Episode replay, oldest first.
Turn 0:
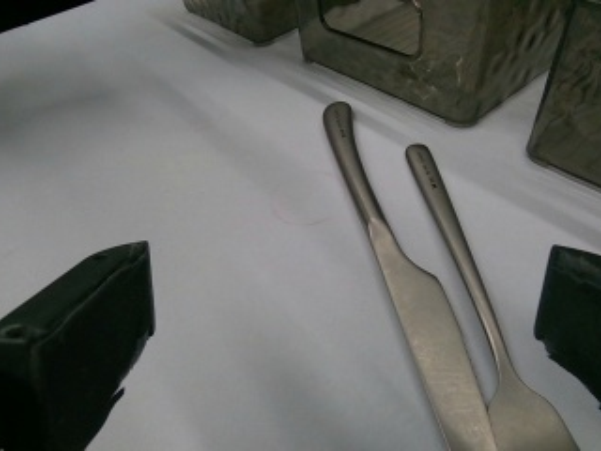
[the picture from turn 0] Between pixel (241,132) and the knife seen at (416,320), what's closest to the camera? knife seen at (416,320)
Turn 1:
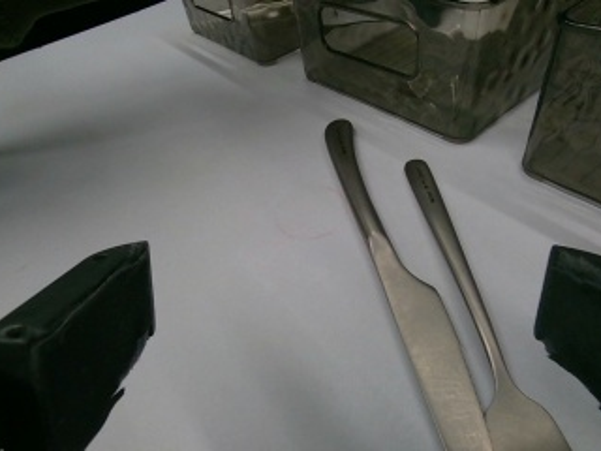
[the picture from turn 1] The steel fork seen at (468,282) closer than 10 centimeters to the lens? nope
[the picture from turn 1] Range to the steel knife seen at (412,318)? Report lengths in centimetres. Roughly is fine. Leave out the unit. 16
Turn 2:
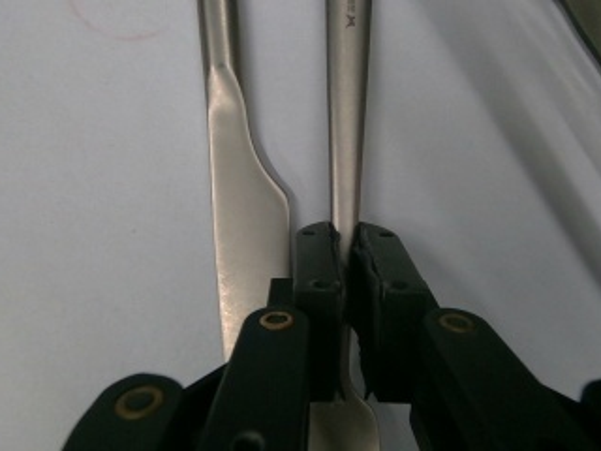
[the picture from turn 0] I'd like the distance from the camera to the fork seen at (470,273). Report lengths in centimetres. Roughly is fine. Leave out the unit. 16
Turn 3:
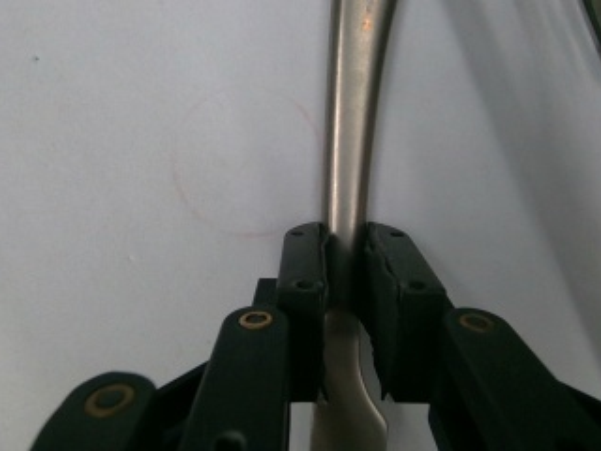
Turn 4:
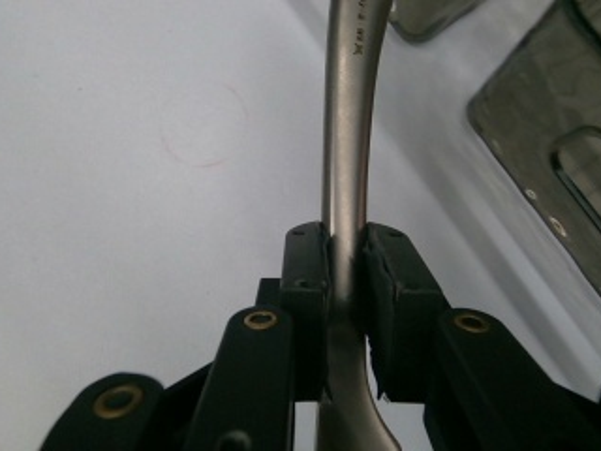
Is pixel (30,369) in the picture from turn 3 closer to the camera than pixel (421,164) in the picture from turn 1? yep
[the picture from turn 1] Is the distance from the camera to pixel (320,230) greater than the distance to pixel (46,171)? nope
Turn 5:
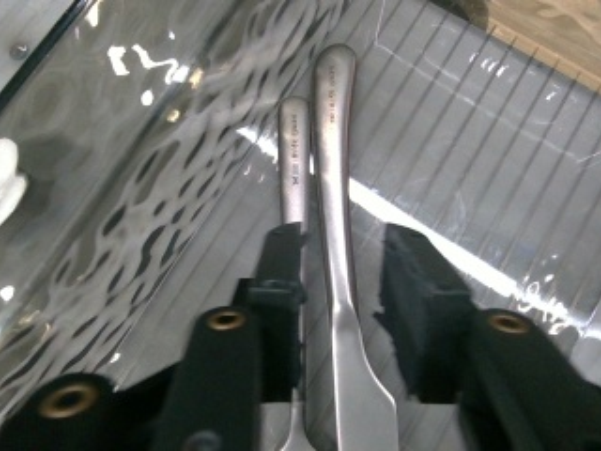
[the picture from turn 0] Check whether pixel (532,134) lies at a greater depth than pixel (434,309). yep
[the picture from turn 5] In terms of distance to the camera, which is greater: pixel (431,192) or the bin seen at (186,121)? pixel (431,192)
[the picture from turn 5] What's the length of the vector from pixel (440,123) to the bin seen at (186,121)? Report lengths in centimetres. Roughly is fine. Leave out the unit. 11
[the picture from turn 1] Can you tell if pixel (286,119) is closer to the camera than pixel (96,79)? yep
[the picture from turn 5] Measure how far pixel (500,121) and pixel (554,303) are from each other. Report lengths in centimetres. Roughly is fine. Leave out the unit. 8
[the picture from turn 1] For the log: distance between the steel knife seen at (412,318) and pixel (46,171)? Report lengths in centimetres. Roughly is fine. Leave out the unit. 27
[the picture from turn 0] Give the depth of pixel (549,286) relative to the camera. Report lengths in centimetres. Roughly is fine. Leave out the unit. 8
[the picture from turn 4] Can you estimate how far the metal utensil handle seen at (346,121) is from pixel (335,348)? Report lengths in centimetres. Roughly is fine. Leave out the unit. 5
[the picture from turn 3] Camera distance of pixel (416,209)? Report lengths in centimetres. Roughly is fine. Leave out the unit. 11
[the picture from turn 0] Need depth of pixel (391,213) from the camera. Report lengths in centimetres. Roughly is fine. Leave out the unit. 19
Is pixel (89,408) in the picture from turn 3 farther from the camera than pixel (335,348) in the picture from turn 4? nope
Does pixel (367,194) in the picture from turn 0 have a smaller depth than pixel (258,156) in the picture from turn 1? yep
